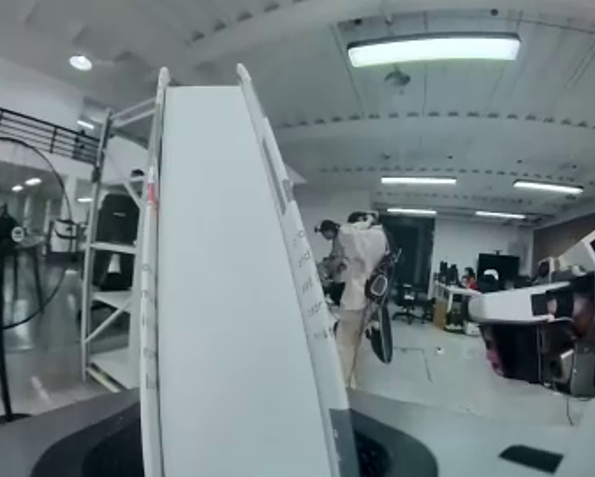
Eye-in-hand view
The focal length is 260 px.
What depth would a depth sensor at the camera report for the spot at x=402, y=278?
Answer: 20.7ft.
What depth would a depth sensor at the camera report for the spot at x=328, y=69?
Answer: 8.2ft.
What depth would a depth sensor at the camera report for the spot at x=347, y=92?
Answer: 9.5ft.
What depth would a depth sensor at the camera report for the spot at x=62, y=393?
Answer: 3.7ft.
What depth would a depth sensor at the camera report for the spot at x=120, y=381?
Answer: 4.2ft.
What depth would a depth sensor at the camera report for the spot at x=409, y=206?
Answer: 20.8ft.
What's the depth to the spot at x=395, y=37?
Answer: 5.3ft.
